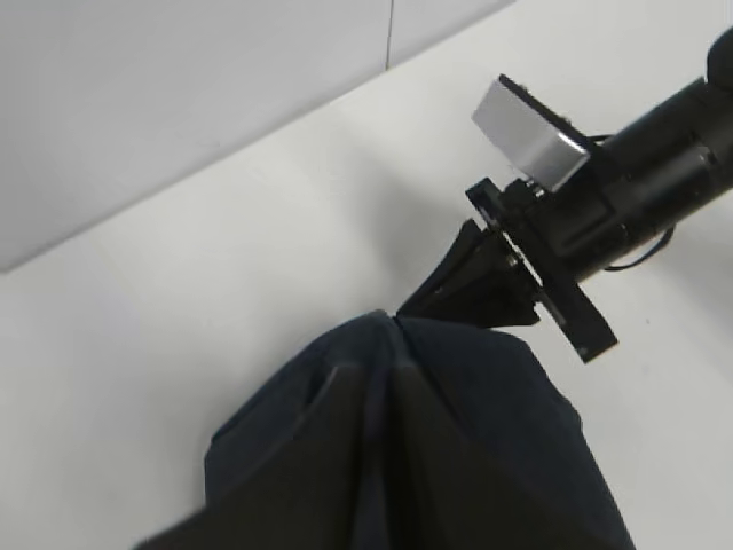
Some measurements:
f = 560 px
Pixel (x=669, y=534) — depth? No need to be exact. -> Looks like 326 millimetres.
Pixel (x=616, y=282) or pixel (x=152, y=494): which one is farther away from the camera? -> Pixel (x=616, y=282) is the farther one.
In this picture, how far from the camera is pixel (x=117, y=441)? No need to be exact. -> 352 millimetres or so.
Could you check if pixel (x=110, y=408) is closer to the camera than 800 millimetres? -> Yes.
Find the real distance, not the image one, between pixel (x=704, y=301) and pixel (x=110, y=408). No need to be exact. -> They're about 408 millimetres apart.
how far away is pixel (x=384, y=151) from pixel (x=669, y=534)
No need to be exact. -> Best guess: 325 millimetres.
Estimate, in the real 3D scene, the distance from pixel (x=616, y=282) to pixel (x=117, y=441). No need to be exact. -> roughly 353 millimetres
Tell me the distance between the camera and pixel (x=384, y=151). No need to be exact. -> Estimated at 466 millimetres.
